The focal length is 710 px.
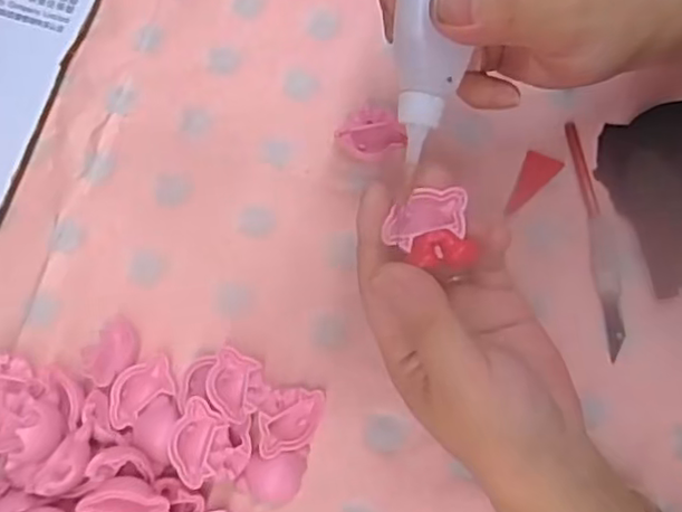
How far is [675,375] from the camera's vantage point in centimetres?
33.8

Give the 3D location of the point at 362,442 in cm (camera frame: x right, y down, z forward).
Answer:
(1.0, 8.9, 34.3)

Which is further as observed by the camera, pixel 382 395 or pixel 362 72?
pixel 362 72

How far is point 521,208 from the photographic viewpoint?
0.36 m

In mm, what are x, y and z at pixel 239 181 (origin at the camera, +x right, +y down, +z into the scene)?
(-53, -39, 376)

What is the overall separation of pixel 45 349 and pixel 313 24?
220mm

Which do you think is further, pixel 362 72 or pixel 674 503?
pixel 362 72

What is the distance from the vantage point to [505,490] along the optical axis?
0.918ft

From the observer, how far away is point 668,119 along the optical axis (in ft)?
1.18

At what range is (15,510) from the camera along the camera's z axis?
1.056 ft

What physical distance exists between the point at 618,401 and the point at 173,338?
22.0 centimetres

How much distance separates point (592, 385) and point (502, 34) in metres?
0.18

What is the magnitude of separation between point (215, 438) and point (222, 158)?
14.4 cm

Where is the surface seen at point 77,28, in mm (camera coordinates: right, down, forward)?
(-141, -122, 389)

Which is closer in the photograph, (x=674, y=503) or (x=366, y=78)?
(x=674, y=503)

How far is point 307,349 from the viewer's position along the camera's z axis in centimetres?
35.4

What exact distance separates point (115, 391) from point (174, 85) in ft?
0.54

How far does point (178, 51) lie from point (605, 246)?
0.820ft

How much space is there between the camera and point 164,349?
0.36 metres

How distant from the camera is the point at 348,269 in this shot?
358 millimetres

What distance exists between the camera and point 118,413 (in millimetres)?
338
